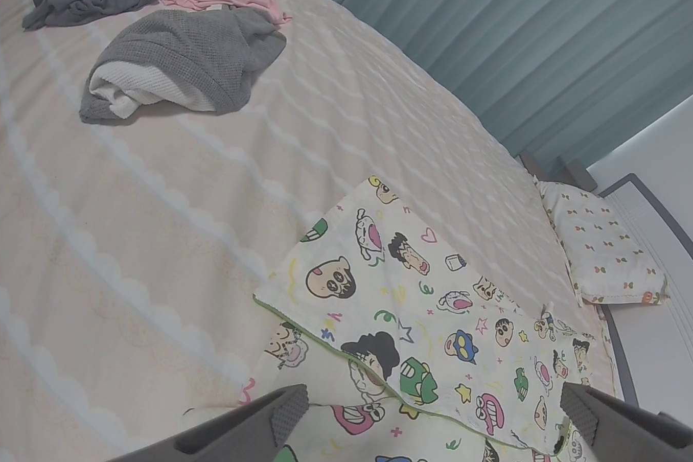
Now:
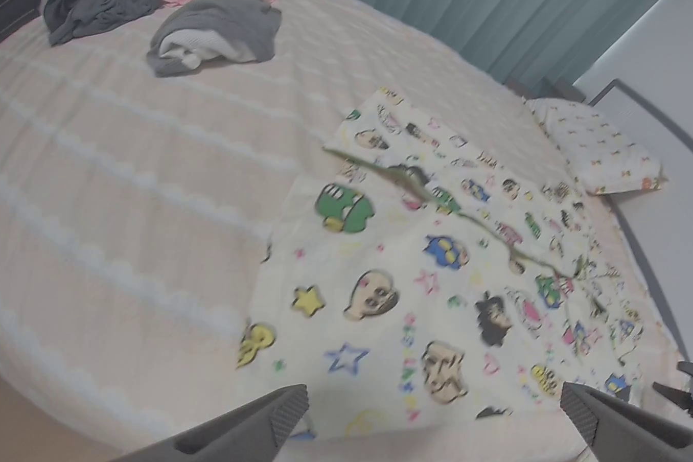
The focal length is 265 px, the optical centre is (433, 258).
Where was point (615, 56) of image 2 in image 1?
[635, 148]
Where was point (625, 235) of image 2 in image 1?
[614, 347]
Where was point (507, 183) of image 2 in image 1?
[500, 324]
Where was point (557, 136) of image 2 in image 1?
[563, 230]
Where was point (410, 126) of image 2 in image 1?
[396, 241]
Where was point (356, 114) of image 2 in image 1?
[321, 229]
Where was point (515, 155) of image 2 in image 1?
[518, 264]
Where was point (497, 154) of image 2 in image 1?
[498, 272]
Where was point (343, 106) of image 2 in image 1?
[307, 209]
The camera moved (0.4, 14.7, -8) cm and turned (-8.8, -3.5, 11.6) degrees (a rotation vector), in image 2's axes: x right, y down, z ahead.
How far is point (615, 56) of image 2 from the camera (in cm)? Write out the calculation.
In image 1: (635, 148)
Lens distortion: too large to triangulate
Estimated depth ~ 113.4 cm
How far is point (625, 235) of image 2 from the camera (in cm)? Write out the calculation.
In image 1: (614, 347)
Lens distortion: too large to triangulate
Estimated depth ~ 91.1 cm
